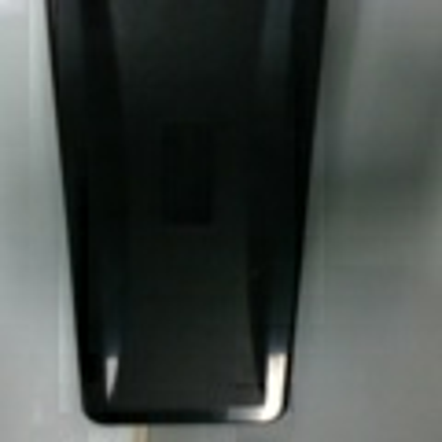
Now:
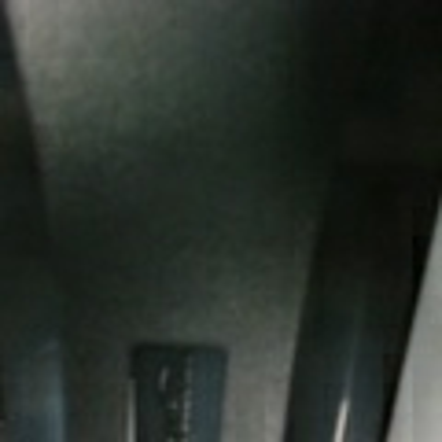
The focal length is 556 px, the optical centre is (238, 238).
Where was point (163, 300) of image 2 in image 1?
[178, 95]
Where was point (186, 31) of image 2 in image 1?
out of view
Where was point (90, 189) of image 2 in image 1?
[135, 25]
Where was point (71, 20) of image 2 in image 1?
out of view
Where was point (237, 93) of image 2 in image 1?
out of view
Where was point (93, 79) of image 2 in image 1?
out of view
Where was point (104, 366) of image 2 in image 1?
[146, 140]
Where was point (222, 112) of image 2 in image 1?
out of view
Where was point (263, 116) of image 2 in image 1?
out of view
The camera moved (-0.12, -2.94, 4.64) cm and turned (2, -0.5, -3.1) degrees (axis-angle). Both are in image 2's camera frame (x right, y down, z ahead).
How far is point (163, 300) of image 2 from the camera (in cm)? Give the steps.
Match in image 1: (178, 95)
Lens distortion: small
Without the rotation = (178, 95) rotated by (-2, 0.5, 3.1) degrees = (191, 113)
Parallax in y = 113 - 300 = -187 px
Pixels from centre = 113 - 238 = -125 px
Depth = (focal length × move down - pixels from centre × move ahead) / parallax = (556 × (-2.94) - (-125) × 4.64) / (-187) = (-1634.64 - (-580)) / (-187) = -1054.64 / (-187) = 5.6 cm
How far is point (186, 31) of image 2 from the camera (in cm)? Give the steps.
Match in image 1: out of view, so can't triangulate
Depth by eye ≈ 4.5 cm
